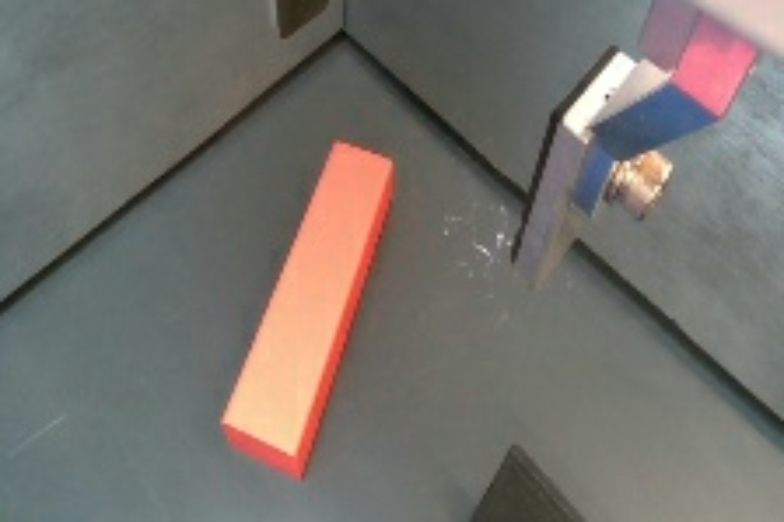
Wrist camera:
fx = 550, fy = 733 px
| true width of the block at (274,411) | 1.7 in. |
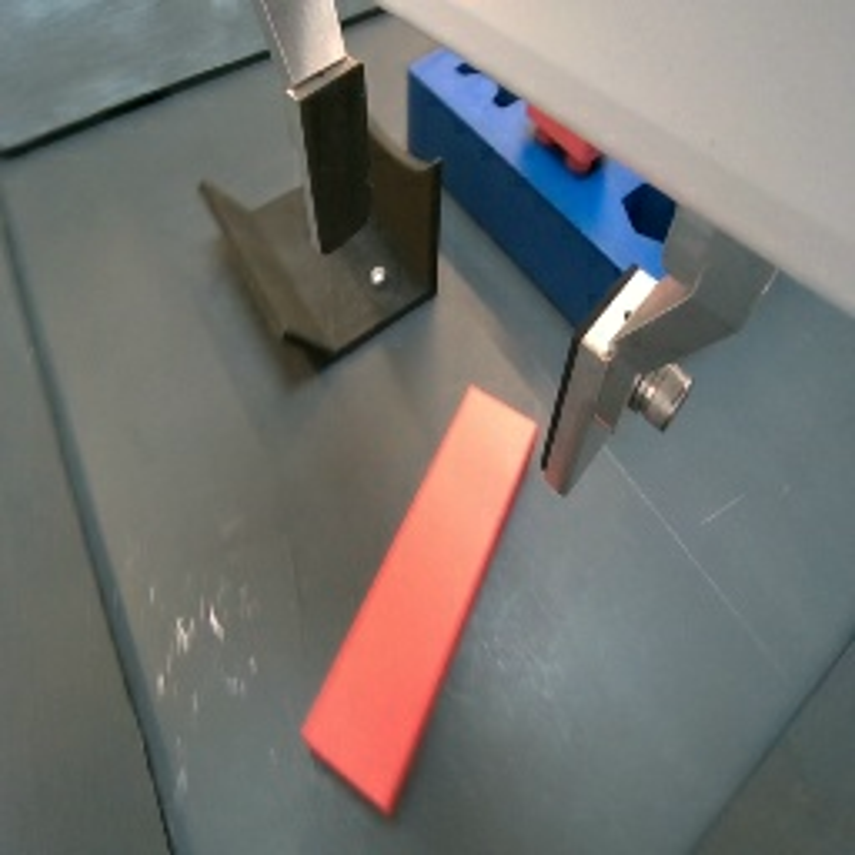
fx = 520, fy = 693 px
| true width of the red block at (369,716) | 1.6 in. |
